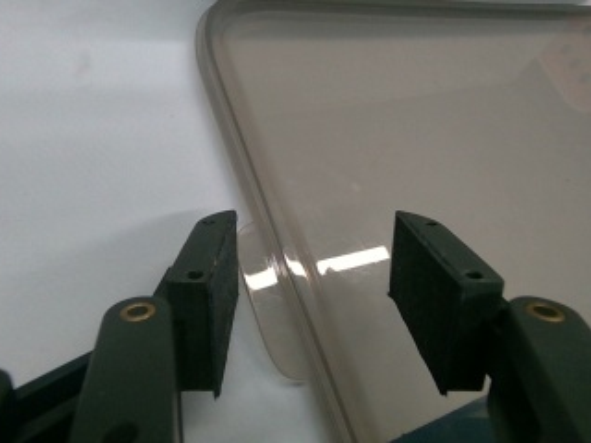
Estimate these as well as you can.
* **estimated 3D distance, the spot at column 316, row 172 to the spot at column 289, row 279:** 5.2 cm
* **the spot at column 316, row 172 distance from lens:** 13.9 cm
* **the spot at column 241, row 244 → the spot at column 538, row 93 length:** 19.1 cm
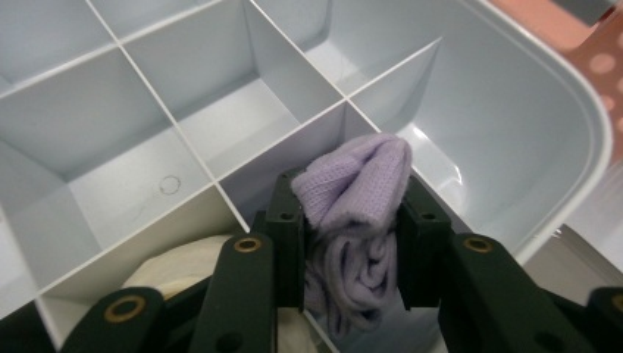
* **estimated 3D distance, the spot at column 469, row 153 to the spot at column 595, row 169:** 7.1 cm
* **the spot at column 385, row 37 distance from lens:** 17.5 cm
* **the spot at column 601, row 56 → the spot at column 385, row 37 length:** 10.0 cm
